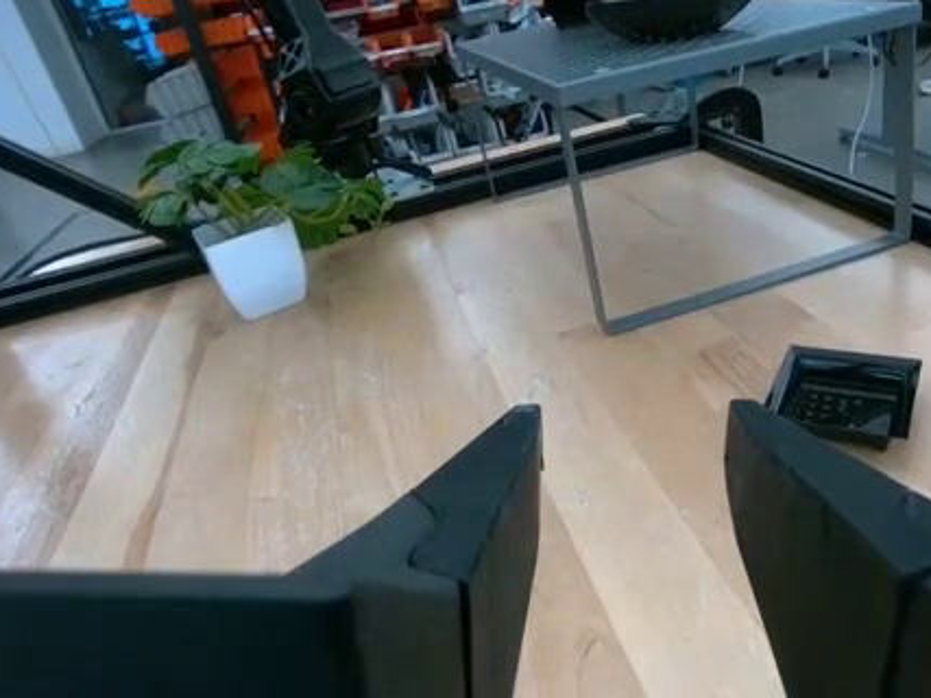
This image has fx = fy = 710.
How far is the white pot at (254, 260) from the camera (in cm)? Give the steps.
Physical span ~ 6.4 cm
Edges: (215, 276), (300, 248)
Span in the image = sqrt((300 - 215)**2 + (276 - 248)**2) = 89 px
Depth = focal length * physical span / span in the image = 710 * 6.4 / 89 = 51.1 cm
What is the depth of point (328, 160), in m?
0.66
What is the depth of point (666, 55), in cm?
39.7
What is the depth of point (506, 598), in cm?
7.5
